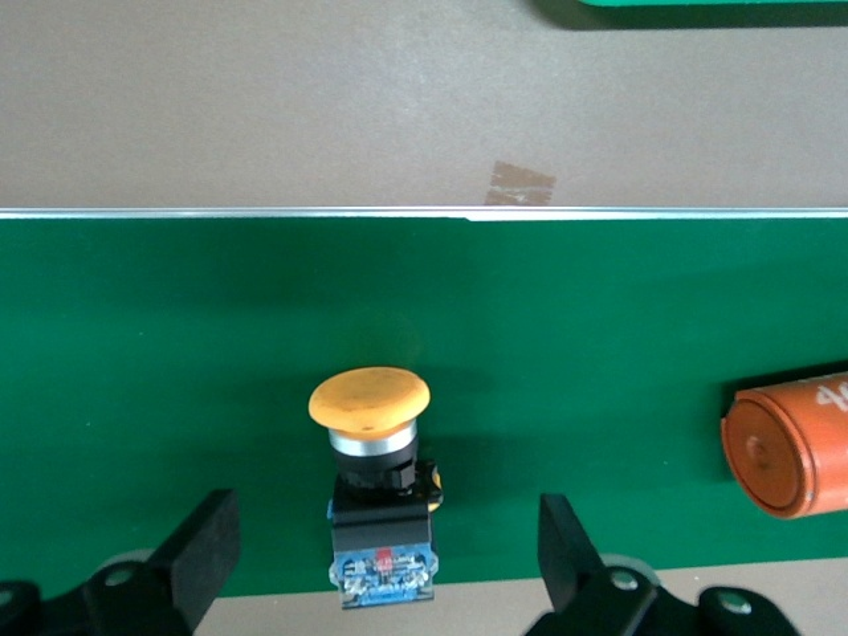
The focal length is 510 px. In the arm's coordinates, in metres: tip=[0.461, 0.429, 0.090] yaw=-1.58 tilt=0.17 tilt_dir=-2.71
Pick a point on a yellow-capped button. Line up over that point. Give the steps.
Yellow-capped button: pixel (371, 457)
Spot straight below the gripper: (393, 506)
Offset right in the image ≈ -0.005 m
Offset up in the image ≈ 0.022 m
Image right, in the arm's axes = (cos(yaw), sin(yaw)) = (cos(-1.58), sin(-1.58)) = (-0.009, -1.000)
Image up, in the arm's axes = (-sin(yaw), cos(yaw)) = (1.000, -0.009)
Move = offset right × image right + offset up × image up = -0.005 × (-0.009, -1.000) + 0.022 × (1.000, -0.009) = (0.022, 0.005) m
Goal = tip + move = (0.461, 0.429) + (0.022, 0.005) = (0.483, 0.434) m
Length of the move = √(0.022² + 0.005²) = 0.023 m
Lined up already (within 0.02 m)? 0.023 ≥ 0.02, so no
